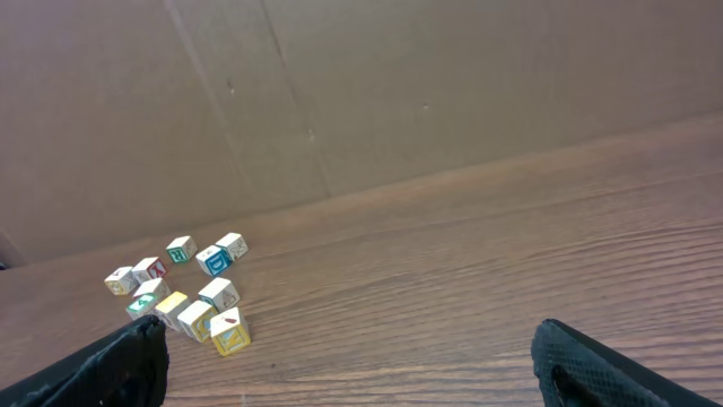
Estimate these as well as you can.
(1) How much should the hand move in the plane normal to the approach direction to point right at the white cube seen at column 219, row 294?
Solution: The in-plane displacement from the gripper axis to the white cube seen at column 219, row 294 amounts to 164 mm to the left and 206 mm down.
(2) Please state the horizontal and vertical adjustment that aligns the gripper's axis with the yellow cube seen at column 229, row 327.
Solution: Aligning the claw with the yellow cube seen at column 229, row 327 in gripper coordinates takes 130 mm to the left and 194 mm down.
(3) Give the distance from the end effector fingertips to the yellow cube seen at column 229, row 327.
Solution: The gap from the gripper tips to the yellow cube seen at column 229, row 327 is around 312 mm.
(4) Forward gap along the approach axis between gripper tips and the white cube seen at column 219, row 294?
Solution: Projected onto the approach axis, the distance from the fingertips to the white cube seen at column 219, row 294 comes to 272 mm.
